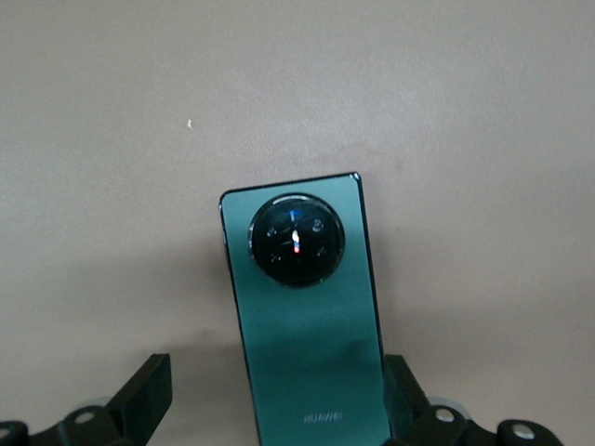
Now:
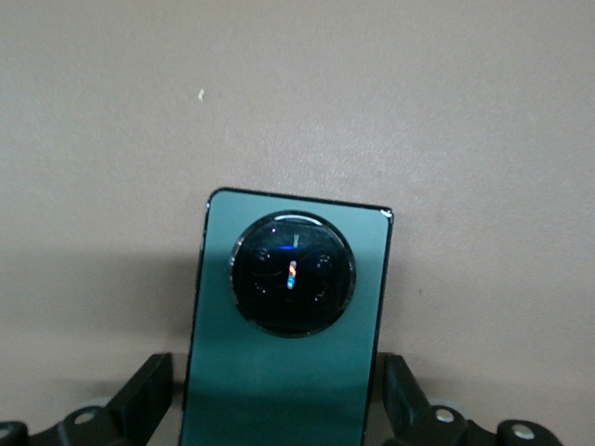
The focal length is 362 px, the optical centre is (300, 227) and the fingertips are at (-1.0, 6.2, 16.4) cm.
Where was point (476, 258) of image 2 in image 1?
[434, 191]
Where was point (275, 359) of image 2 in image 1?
[301, 305]
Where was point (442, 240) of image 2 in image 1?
[405, 184]
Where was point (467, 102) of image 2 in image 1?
[398, 70]
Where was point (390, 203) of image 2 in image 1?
[357, 167]
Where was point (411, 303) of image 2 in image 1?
[392, 238]
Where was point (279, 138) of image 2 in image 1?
[258, 141]
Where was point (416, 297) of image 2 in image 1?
[396, 233]
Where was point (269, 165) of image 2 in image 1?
[256, 164]
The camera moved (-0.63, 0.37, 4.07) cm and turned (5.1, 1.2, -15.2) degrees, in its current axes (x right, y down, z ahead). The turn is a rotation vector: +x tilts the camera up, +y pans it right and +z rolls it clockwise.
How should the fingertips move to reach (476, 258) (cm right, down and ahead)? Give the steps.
In image 1: (434, 191)
Lens distortion: small
With the camera's turn undone = (434, 191) rotated by (-5.1, -1.2, 15.2) degrees = (426, 258)
Disparity in x = 426 - 476 = -50 px
Pixels from centre = 426 - 300 = 126 px
Depth = (focal length * move right - pixels from centre * move ahead) / disparity = (362 * (-0.63) - 126 * 4.07) / (-50) = (-228.06 - 512.82) / (-50) = -740.88 / (-50) = 14.8 cm
Right of the camera = (x - centre x) * depth / focal length = (476 - 300) * 14.8 / 362 = 7.2 cm
Down from the camera = (y - centre y) * depth / focal length = (258 - 227) * 14.8 / 362 = 1.3 cm
From the fingertips = (right, down, depth) - fingertips = (7.2, 1.3, 14.8) - (-1.0, 6.2, 16.4) = (8.2, -4.9, -1.6) cm
If I closed now, would that point be between the fingertips? no
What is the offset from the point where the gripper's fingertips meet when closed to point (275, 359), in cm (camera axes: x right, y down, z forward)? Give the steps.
In image 1: (301, 305)
Lens distortion: small
With the camera's turn undone = (301, 305) rotated by (-5.1, -1.2, 15.2) degrees = (268, 336)
Disparity in y = 336 - 359 = -23 px
Pixels from centre = 336 - 227 = 109 px
Depth = (focal length * move down - pixels from centre * move ahead) / disparity = (362 * 0.37 - 109 * 4.07) / (-23) = (133.94 - 443.63) / (-23) = -309.69 / (-23) = 13.5 cm
Right of the camera = (x - centre x) * depth / focal length = (275 - 300) * 13.5 / 362 = -0.9 cm
Down from the camera = (y - centre y) * depth / focal length = (359 - 227) * 13.5 / 362 = 4.9 cm
From the fingertips = (right, down, depth) - fingertips = (-0.9, 4.9, 13.5) - (-1.0, 6.2, 16.4) = (0.1, -1.3, -2.9) cm
If I closed now, would that point be between the fingertips? maybe
